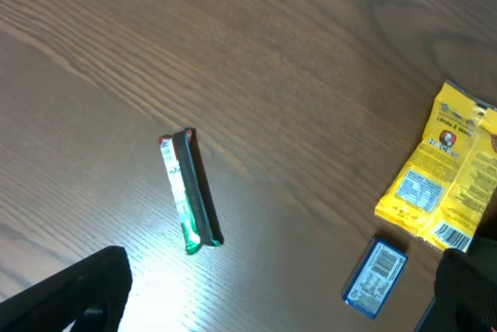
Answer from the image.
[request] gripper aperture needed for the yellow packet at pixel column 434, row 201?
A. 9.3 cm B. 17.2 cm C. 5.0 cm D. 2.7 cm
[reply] A
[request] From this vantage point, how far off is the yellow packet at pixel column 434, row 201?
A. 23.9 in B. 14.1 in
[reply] B
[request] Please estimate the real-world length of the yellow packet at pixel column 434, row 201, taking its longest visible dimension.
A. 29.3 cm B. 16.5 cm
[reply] B
